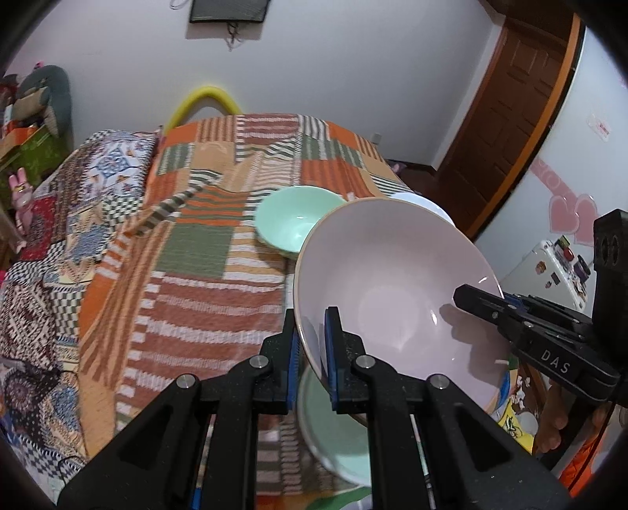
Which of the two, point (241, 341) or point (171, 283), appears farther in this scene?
point (171, 283)

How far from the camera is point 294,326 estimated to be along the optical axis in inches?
4.01

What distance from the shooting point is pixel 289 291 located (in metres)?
0.309

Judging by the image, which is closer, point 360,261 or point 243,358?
point 360,261

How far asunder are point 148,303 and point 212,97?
4.245 feet

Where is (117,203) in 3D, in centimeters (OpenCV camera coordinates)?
(-46.6, -11.9, 41.7)

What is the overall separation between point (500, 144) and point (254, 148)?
6.425ft

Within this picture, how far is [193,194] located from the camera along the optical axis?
43.5cm

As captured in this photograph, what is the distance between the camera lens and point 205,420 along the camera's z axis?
6.0cm

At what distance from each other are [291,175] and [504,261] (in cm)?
134.0

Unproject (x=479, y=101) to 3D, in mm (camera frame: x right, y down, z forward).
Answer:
(1471, -1372, 1457)

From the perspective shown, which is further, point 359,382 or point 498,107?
point 498,107

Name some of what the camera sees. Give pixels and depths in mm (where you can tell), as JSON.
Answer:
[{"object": "patchwork bedspread", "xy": [220, 251], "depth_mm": 338}, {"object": "brown wooden door", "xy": [510, 110]}]

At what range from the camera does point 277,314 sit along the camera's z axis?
284mm

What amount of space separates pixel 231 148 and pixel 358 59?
1.210 metres

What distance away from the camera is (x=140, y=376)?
199mm

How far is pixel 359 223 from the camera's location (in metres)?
0.162

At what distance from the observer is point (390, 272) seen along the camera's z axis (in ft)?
0.582
